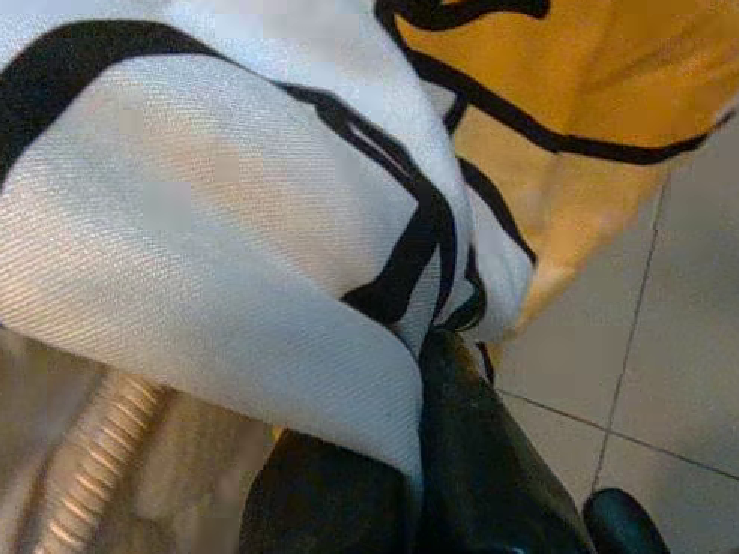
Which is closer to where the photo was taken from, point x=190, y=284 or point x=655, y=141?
It looks like point x=190, y=284 is nearer.

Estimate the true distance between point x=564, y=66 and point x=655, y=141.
That's roughly 0.042 metres.

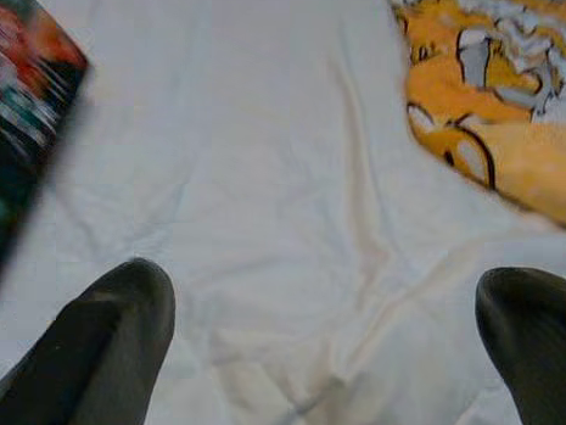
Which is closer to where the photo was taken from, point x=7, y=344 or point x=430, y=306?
It looks like point x=7, y=344 is nearer.

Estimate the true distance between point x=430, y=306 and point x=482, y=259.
That's roughly 0.072 metres.

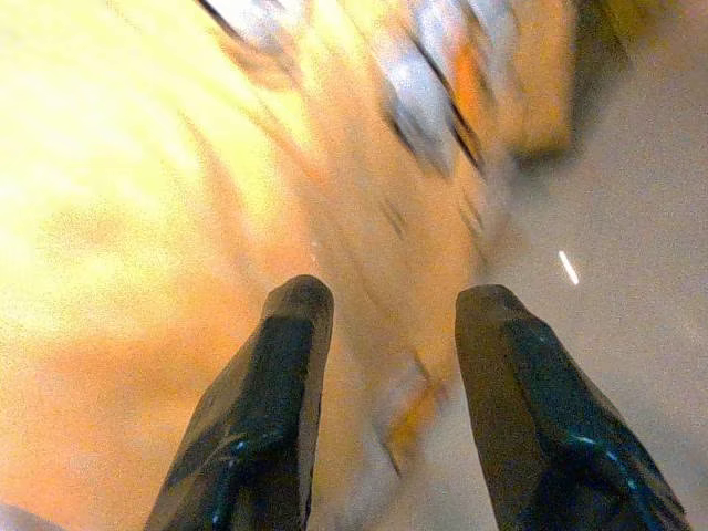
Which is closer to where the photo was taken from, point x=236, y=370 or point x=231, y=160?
It looks like point x=236, y=370 is nearer.

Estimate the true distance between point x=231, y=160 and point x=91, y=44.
That's roughly 0.089 metres.

